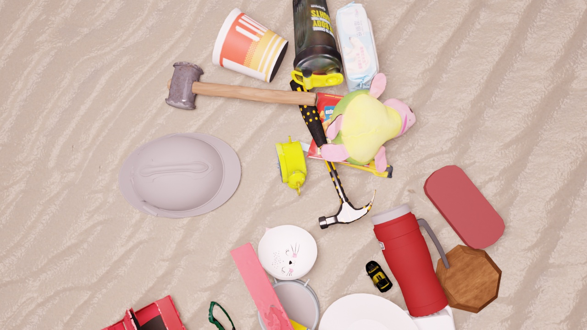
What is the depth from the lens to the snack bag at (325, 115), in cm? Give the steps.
Edges: (332, 94), (321, 159)
Physical span parallel to the image plane ≈ 13.6 cm
Span in the image = sqrt((332 - 321)^2 + (159 - 94)^2) = 66 px
Focal length ≈ 420 px
Distance = focal length * physical span / span in the image = 420 * 13.6 / 66 = 86.5 cm
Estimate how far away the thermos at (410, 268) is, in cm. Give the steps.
Edges: (389, 209), (431, 314)
Physical span parallel to the image plane ≈ 21.6 cm
Span in the image = sqrt((431 - 389)^2 + (314 - 209)^2) = 113 px
Distance = focal length * physical span / span in the image = 420 * 21.6 / 113 = 80.3 cm
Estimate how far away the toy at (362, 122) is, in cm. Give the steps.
Edges: (384, 74), (330, 161)
Physical span parallel to the image plane ≈ 19.3 cm
Span in the image = sqrt((384 - 330)^2 + (161 - 74)^2) = 102 px
Distance = focal length * physical span / span in the image = 420 * 19.3 / 102 = 79.5 cm
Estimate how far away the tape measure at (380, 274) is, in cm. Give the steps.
Edges: (368, 262), (387, 290)
Physical span parallel to the image plane ≈ 6.7 cm
Span in the image = sqrt((387 - 368)^2 + (290 - 262)^2) = 34 px
Distance = focal length * physical span / span in the image = 420 * 6.7 / 34 = 82.8 cm
